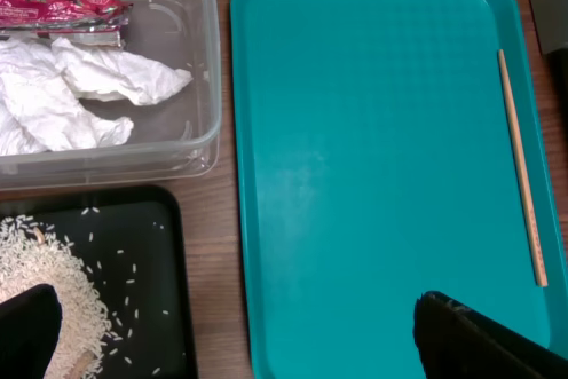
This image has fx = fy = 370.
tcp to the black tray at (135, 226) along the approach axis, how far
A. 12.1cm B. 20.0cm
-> B
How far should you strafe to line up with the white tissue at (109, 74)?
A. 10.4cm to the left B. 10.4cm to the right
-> A
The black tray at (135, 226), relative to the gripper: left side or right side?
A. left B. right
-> A
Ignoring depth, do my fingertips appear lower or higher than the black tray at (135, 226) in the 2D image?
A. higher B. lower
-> B
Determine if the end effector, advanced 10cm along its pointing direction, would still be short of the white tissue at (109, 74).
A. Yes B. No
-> A
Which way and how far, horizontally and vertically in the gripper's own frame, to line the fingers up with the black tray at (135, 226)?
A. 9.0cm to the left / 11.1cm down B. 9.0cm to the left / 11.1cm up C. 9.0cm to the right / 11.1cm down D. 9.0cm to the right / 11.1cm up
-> A
